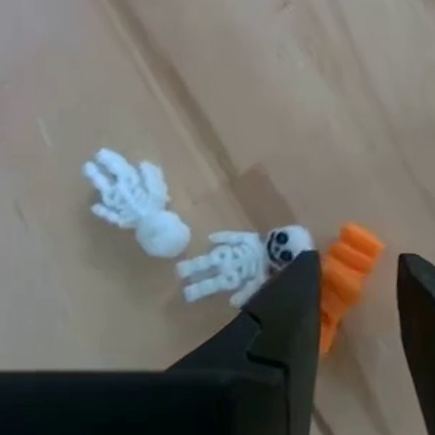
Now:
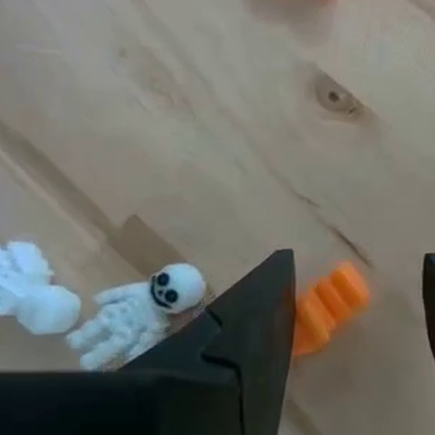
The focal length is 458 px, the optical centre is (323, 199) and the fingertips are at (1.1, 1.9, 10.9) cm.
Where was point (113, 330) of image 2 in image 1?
[221, 271]
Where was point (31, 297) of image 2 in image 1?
[152, 218]
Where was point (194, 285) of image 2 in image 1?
[307, 250]
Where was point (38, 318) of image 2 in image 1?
[155, 241]
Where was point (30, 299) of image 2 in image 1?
[150, 219]
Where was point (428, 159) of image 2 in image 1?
out of view
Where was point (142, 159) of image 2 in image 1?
[279, 114]
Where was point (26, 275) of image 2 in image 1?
[151, 196]
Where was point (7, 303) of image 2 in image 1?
[128, 216]
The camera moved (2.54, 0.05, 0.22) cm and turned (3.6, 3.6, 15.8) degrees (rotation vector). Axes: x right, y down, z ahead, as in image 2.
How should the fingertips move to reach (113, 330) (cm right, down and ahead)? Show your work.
In image 1: (221, 271)
Lens distortion: small
Without the rotation = (221, 271) rotated by (-3.6, -3.6, -15.8) degrees = (217, 332)
Disparity in x = 217 - 113 = 104 px
Pixels from centre = 217 - 323 = -106 px
Depth = (focal length * move right - pixels from centre * move ahead) / disparity = (458 * 2.54 - (-106) * 0.22) / 104 = (1163.32 - (-23.32)) / 104 = 1186.64 / 104 = 11.4 cm
Right of the camera = (x - centre x) * depth / focal length = (113 - 323) * 11.4 / 458 = -5.2 cm
Down from the camera = (y - centre y) * depth / focal length = (330 - 199) * 11.4 / 458 = 3.3 cm
From the fingertips = (right, down, depth) - fingertips = (-5.2, 3.3, 11.4) - (1.1, 1.9, 10.9) = (-6.3, 1.4, 0.5) cm
Would the fingertips close on that exact spot? no
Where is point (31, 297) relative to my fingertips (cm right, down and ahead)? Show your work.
In image 1: (152, 218)
Lens distortion: small
Without the rotation = (152, 218) rotated by (-3.6, -3.6, -15.8) degrees = (133, 299)
Disparity in x = 133 - 31 = 102 px
Pixels from centre = 133 - 323 = -190 px
Depth = (focal length * move right - pixels from centre * move ahead) / disparity = (458 * 2.54 - (-190) * 0.22) / 102 = (1163.32 - (-41.8)) / 102 = 1205.12 / 102 = 11.8 cm
Right of the camera = (x - centre x) * depth / focal length = (31 - 323) * 11.8 / 458 = -7.5 cm
Down from the camera = (y - centre y) * depth / focal length = (297 - 199) * 11.8 / 458 = 2.5 cm
From the fingertips = (right, down, depth) - fingertips = (-7.5, 2.5, 11.8) - (1.1, 1.9, 10.9) = (-8.6, 0.6, 0.9) cm
Would the fingertips close on that exact spot? no
